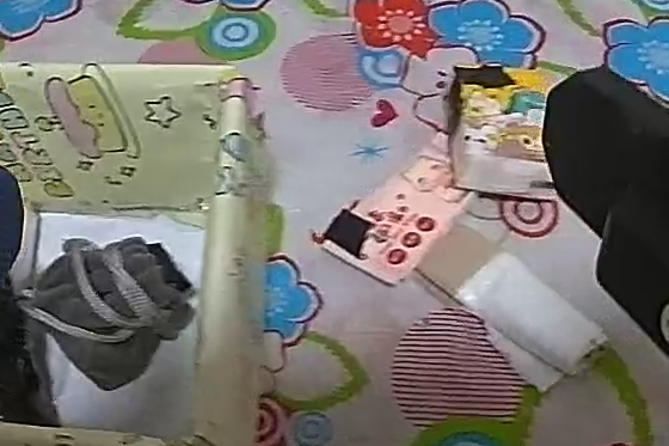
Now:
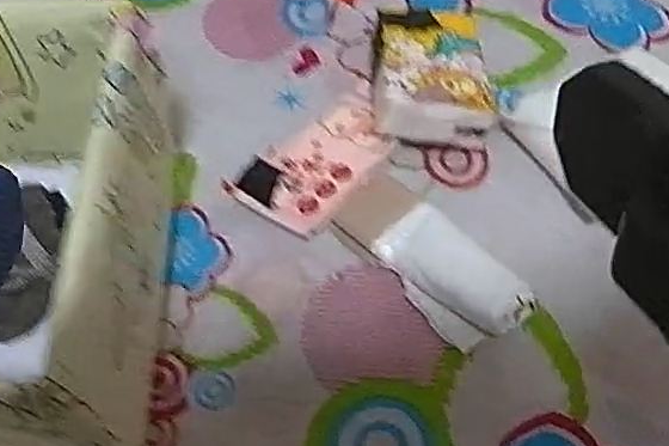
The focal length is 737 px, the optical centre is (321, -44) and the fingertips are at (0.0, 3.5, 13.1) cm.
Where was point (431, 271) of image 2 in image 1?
[511, 317]
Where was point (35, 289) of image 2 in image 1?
[141, 340]
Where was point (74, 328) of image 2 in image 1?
[216, 387]
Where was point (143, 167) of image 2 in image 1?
[254, 228]
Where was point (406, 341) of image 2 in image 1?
[489, 381]
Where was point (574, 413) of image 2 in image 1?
[639, 444]
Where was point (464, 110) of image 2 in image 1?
[538, 165]
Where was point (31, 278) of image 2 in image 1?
[137, 328]
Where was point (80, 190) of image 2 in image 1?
[208, 254]
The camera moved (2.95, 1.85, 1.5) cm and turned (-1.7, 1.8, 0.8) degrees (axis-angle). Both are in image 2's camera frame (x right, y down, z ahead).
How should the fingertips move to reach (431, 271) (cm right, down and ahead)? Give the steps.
In image 1: (511, 317)
Lens distortion: too large to triangulate
Estimated depth ≈ 26.0 cm
Right of the camera ≈ 4.2 cm
Down from the camera ≈ 12.0 cm
Offset = (right, down, depth) - fingertips = (4.2, 12.0, 26.0) - (0.0, 3.5, 13.1) = (4.2, 8.5, 12.9) cm
Between the fingers? no
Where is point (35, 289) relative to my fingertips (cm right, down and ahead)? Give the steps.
In image 1: (141, 340)
Lens distortion: too large to triangulate
Estimated depth ≈ 23.4 cm
Right of the camera ≈ -10.4 cm
Down from the camera ≈ 12.1 cm
Offset = (right, down, depth) - fingertips = (-10.4, 12.1, 23.4) - (0.0, 3.5, 13.1) = (-10.4, 8.6, 10.3) cm
Between the fingers? no
